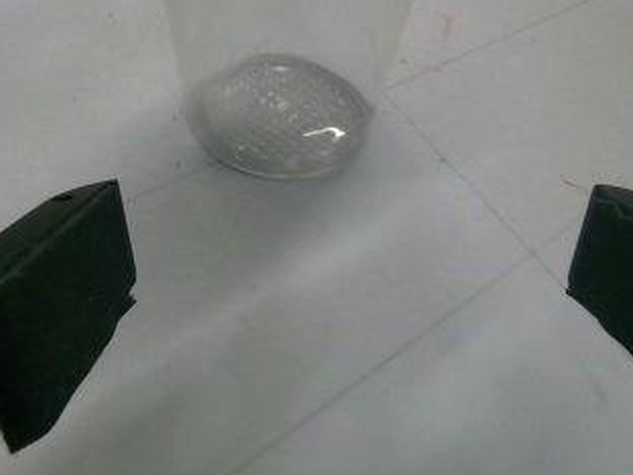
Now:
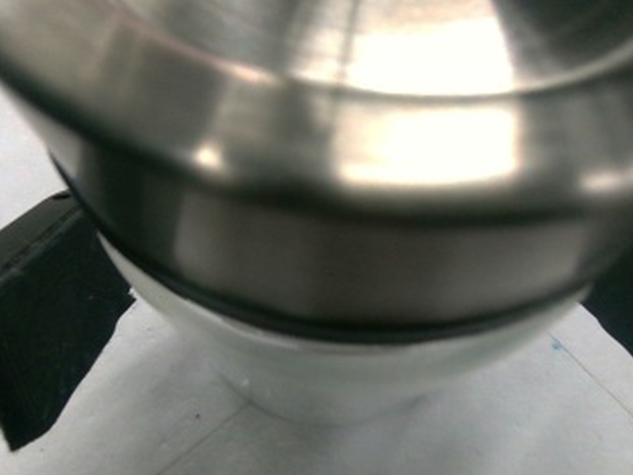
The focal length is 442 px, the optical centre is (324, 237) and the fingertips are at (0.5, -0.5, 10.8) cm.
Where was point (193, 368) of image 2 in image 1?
[176, 135]
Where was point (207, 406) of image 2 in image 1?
[186, 159]
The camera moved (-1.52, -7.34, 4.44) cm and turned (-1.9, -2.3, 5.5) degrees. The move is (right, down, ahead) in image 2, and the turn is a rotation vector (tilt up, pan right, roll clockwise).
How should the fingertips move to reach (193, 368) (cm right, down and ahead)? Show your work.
In image 1: (176, 135)
Lens distortion: small
Corrected for the turn = (176, 135) rotated by (1.9, 2.3, -5.5) degrees = (185, 135)
Parallax in y = 135 − 368 = -233 px
Pixels from centre = 135 − 237 = -102 px
Depth = (focal length × move down − pixels from centre × move ahead) / parallax = (442 × (-7.34) − (-102) × 4.44) / (-233) = (-3244.28 − (-452.88)) / (-233) = -2791.4 / (-233) = 12.0 cm
Right of the camera = (x − centre x) × depth / focal length = (193 − 324) × 12.0 / 442 = -3.6 cm
Down from the camera = (y − centre y) × depth / focal length = (368 − 237) × 12.0 / 442 = 3.6 cm
Offset = (right, down, depth) − fingertips = (-3.6, 3.6, 12.0) − (0.5, -0.5, 10.8) = (-4.1, 4.1, 1.2) cm
If I closed now, would that point be between the fingertips? no
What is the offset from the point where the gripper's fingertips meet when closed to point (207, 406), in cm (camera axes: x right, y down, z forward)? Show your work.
In image 1: (186, 159)
Lens distortion: small
Corrected for the turn = (186, 159) rotated by (1.9, 2.3, -5.5) degrees = (197, 158)
Parallax in y = 158 − 406 = -248 px
Pixels from centre = 158 − 237 = -79 px
Depth = (focal length × move down − pixels from centre × move ahead) / parallax = (442 × (-7.34) − (-79) × 4.44) / (-248) = (-3244.28 − (-350.76)) / (-248) = -2893.52 / (-248) = 11.7 cm
Right of the camera = (x − centre x) × depth / focal length = (207 − 324) × 11.7 / 442 = -3.1 cm
Down from the camera = (y − centre y) × depth / focal length = (406 − 237) × 11.7 / 442 = 4.5 cm
Offset = (right, down, depth) − fingertips = (-3.1, 4.5, 11.7) − (0.5, -0.5, 10.8) = (-3.6, 5.0, 0.9) cm
If I closed now, would that point be between the fingertips? no
